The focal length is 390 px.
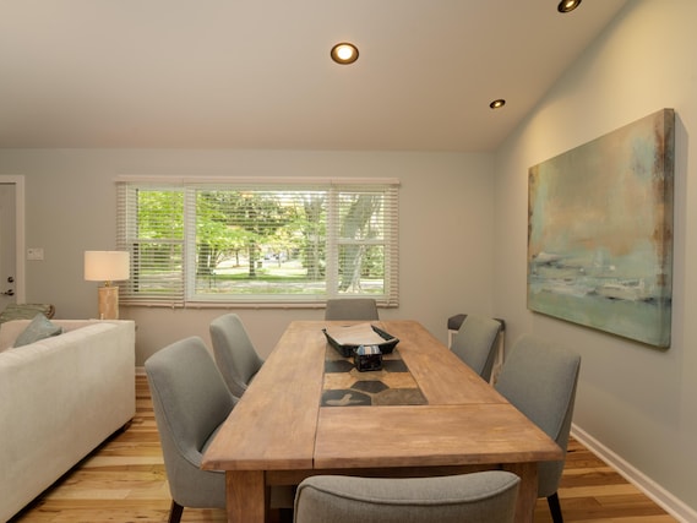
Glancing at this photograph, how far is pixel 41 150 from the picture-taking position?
3847 millimetres

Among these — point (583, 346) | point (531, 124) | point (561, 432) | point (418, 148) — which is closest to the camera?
point (561, 432)

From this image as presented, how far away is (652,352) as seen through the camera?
79.9 inches

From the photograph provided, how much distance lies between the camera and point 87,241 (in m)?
3.89

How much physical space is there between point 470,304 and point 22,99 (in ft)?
14.1

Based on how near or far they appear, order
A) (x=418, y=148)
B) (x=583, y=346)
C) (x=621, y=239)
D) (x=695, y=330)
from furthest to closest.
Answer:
(x=418, y=148), (x=583, y=346), (x=621, y=239), (x=695, y=330)

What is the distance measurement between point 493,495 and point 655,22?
253 cm

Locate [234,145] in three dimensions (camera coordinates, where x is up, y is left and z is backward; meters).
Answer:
(1.13, 1.11, -3.78)

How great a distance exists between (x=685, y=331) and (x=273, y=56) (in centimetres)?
289

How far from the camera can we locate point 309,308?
3.91 m

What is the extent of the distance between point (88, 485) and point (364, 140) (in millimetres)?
3242

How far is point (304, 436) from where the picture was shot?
1.03 m

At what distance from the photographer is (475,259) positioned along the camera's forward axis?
396 cm

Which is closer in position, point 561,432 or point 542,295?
point 561,432

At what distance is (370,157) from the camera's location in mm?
3900

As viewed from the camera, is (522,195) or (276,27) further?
(522,195)

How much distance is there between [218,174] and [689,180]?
3.57m

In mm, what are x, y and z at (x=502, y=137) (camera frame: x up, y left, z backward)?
(1172, -1464, -3675)

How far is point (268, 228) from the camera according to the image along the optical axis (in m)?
3.92

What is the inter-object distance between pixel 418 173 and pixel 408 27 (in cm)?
162

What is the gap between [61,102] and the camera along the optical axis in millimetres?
3150

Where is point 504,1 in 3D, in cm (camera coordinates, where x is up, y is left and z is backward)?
(150, -90, -223)

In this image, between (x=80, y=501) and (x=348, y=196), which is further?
(x=348, y=196)
